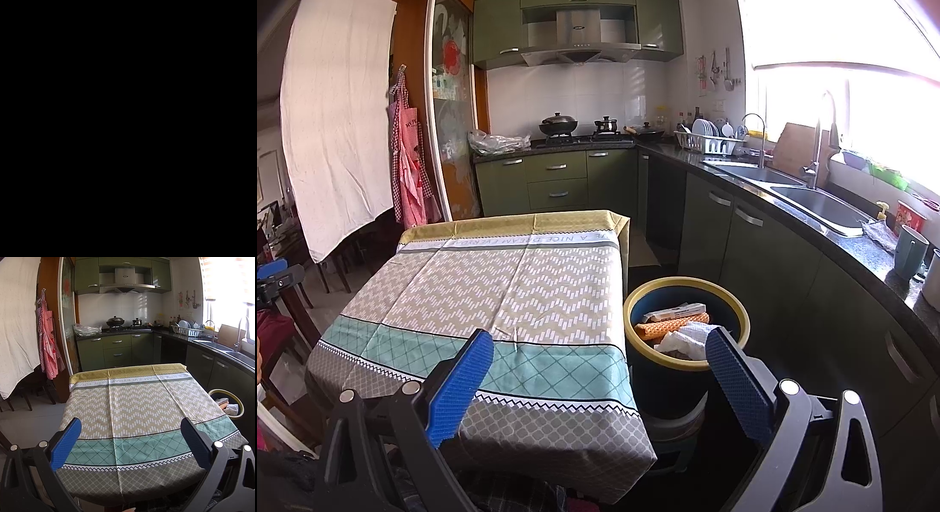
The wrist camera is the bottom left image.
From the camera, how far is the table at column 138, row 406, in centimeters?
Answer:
42.2
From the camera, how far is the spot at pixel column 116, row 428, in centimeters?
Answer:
34.2
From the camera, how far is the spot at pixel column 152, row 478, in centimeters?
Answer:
20.4
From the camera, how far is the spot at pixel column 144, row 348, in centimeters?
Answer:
200.2
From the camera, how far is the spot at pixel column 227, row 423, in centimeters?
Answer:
29.4
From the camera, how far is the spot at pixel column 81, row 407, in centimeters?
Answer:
42.7
